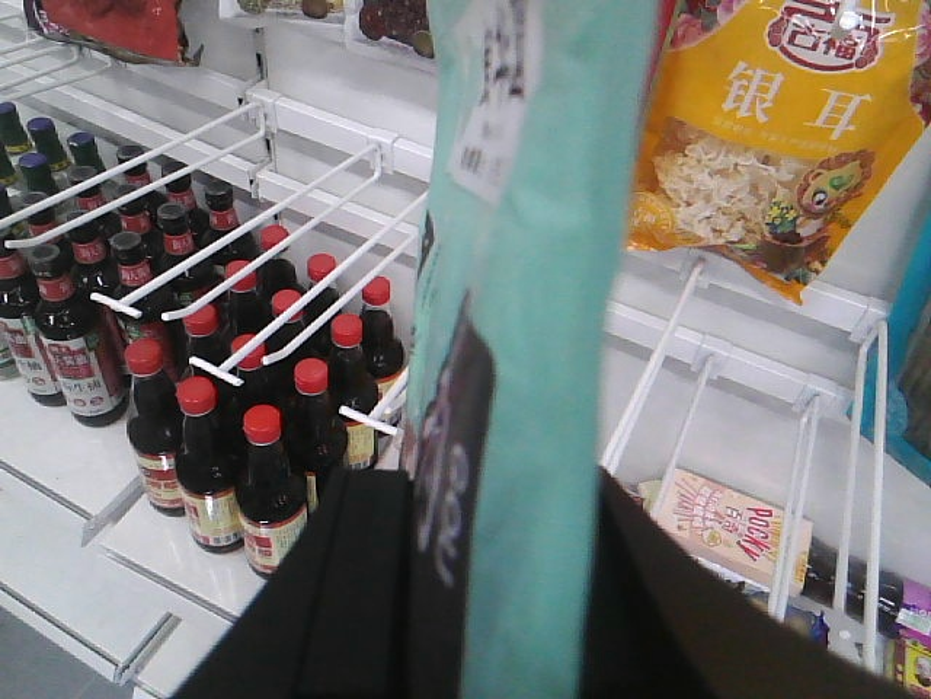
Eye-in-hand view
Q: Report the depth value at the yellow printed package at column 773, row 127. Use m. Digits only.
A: 0.466
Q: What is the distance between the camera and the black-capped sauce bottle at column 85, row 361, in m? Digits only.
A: 0.789
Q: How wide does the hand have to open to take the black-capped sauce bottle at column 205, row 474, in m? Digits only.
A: 0.051
